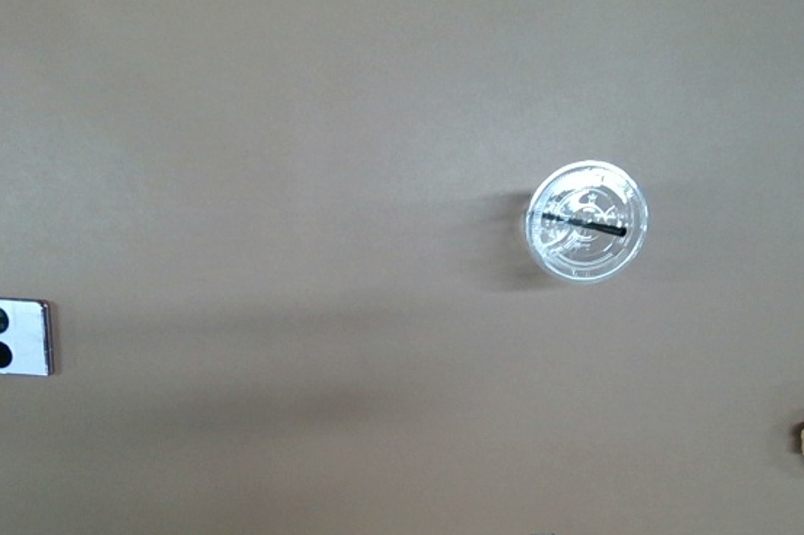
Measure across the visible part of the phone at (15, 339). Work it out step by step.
Actual span ~ 8.6 cm
Endpoints: (15, 298), (15, 374)
Span in the image = 374 - 298 = 76 px
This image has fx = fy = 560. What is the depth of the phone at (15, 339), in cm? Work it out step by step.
Distance from the camera = focal length * actual span / span in the image = 560 * 8.6 / 76 = 63.4 cm
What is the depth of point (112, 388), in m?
0.65
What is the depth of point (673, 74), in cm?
55.6
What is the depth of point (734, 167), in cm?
57.2
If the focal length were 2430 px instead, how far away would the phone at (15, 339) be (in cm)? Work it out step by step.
Distance from the camera = focal length * actual span / span in the image = 2430 * 8.6 / 76 = 275.0 cm
